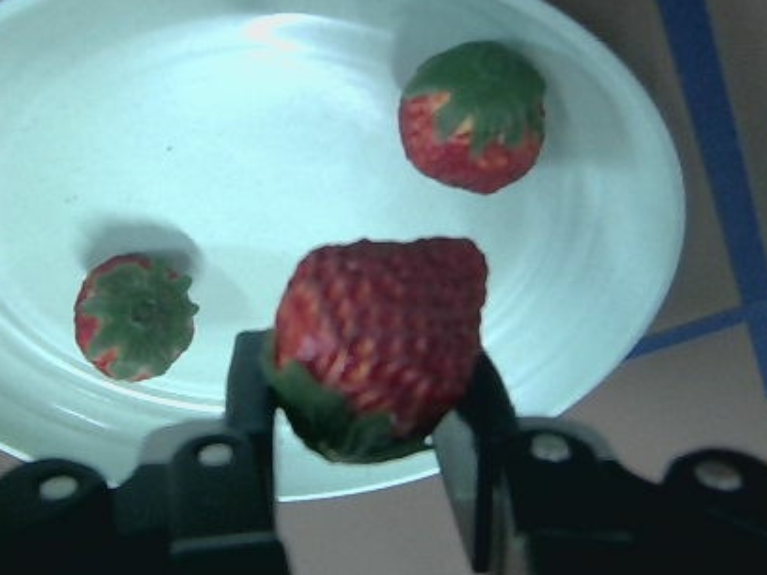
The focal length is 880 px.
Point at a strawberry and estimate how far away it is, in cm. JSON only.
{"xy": [371, 350], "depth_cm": 12.9}
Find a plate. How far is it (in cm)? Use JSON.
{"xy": [183, 98], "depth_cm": 19.3}
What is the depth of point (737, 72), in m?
0.207
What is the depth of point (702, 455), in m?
0.108
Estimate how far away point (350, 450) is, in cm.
13.4
